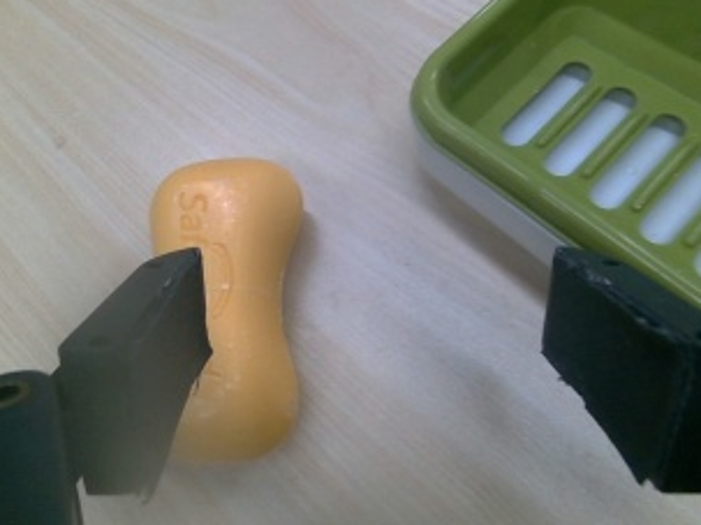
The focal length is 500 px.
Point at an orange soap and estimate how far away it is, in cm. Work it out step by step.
Location: (227, 306)
Edge pixels: (227, 160), (227, 459)
Size in pixels = 459 - 160 = 299 px
Actual size ≈ 8.6 cm
Distance from the camera = focal length × actual size / size in pixels = 500 × 8.6 / 299 = 14.4 cm
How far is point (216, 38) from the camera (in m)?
0.219
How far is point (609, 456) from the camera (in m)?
0.137
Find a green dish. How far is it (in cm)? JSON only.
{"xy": [655, 144], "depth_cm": 16.2}
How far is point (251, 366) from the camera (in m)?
0.133
